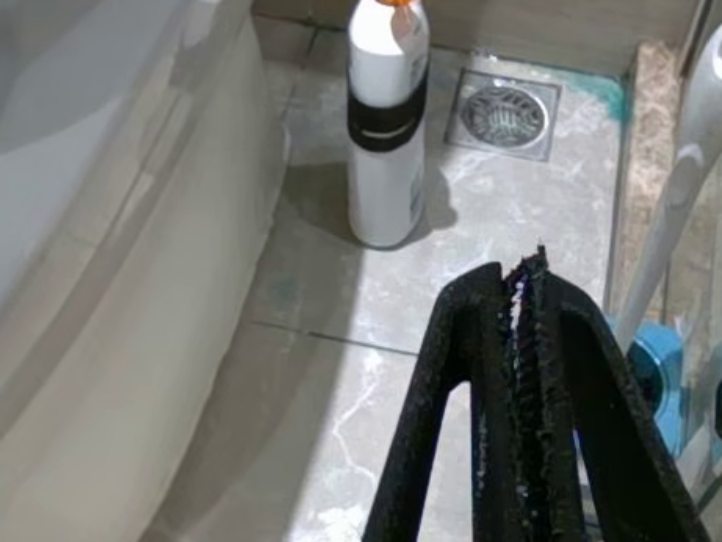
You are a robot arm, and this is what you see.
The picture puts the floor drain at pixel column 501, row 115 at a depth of 100 cm.
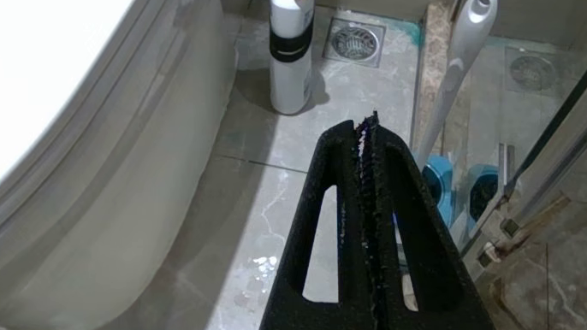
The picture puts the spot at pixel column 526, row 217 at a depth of 42 cm.
